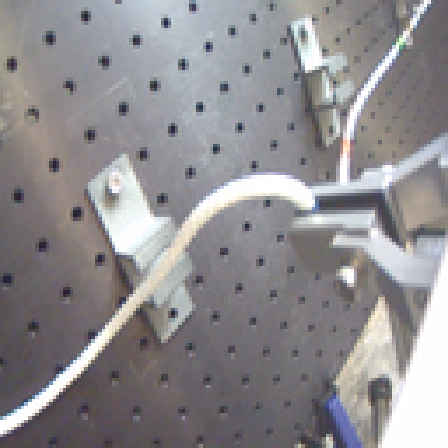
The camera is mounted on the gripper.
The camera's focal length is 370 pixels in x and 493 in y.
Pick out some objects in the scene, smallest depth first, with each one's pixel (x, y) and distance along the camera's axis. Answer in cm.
1. silver metal bracket: [138, 239]; 20.4 cm
2. silver metal bracket: [327, 82]; 32.1 cm
3. black bolt: [379, 390]; 61.6 cm

